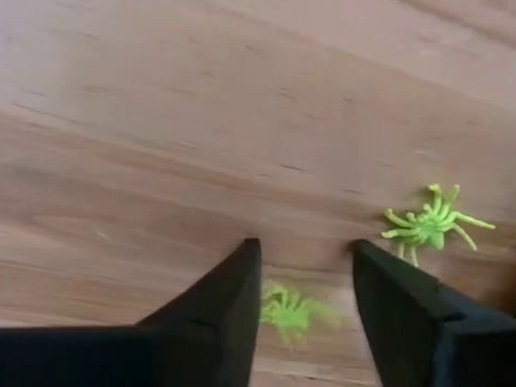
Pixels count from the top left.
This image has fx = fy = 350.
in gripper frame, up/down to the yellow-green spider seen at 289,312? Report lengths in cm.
down 2.8 cm
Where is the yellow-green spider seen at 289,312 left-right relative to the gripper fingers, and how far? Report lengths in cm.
left 0.7 cm
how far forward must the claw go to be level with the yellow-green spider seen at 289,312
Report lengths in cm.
0.6 cm
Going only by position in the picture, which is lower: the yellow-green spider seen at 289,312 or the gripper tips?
the yellow-green spider seen at 289,312
